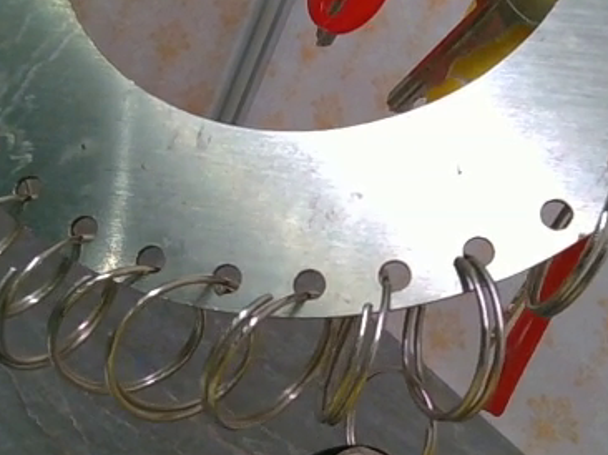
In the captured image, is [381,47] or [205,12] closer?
[381,47]

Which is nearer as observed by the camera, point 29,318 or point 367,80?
point 29,318

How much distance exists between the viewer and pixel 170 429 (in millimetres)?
442

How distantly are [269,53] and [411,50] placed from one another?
0.221 meters

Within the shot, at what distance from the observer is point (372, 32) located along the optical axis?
2.579 feet

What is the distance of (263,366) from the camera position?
559 mm

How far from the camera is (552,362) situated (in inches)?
24.33

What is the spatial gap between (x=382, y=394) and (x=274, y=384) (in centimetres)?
11.6

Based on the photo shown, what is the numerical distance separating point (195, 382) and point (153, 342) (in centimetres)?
5.1

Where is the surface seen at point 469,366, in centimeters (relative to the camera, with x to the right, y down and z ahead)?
(17.4, 14.7, 67.3)

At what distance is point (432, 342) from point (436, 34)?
0.341 metres

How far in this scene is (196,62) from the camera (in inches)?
33.89

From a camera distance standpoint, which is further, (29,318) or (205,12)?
(205,12)

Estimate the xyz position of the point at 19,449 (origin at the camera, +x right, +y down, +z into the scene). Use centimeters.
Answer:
(-16.7, 13.0, 37.5)

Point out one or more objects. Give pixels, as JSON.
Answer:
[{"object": "split rings", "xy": [163, 352]}]

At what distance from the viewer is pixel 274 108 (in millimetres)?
888

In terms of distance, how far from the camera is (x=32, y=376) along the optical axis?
433mm

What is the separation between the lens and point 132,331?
1.722 feet
